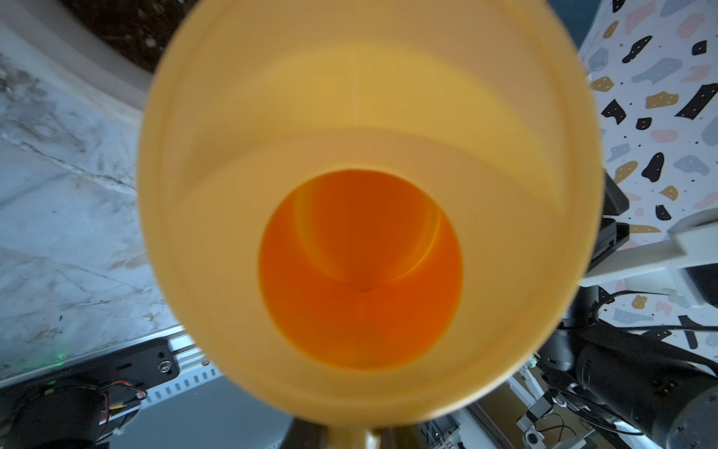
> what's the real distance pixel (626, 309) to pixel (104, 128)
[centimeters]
about 88.2 centimeters
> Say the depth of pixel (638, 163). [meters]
about 0.506 meters
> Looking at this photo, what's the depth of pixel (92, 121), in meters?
about 0.187 meters
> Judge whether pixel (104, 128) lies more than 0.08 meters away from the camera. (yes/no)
yes
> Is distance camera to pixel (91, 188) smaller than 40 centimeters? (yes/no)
yes
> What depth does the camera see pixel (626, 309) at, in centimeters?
about 53.9 centimeters
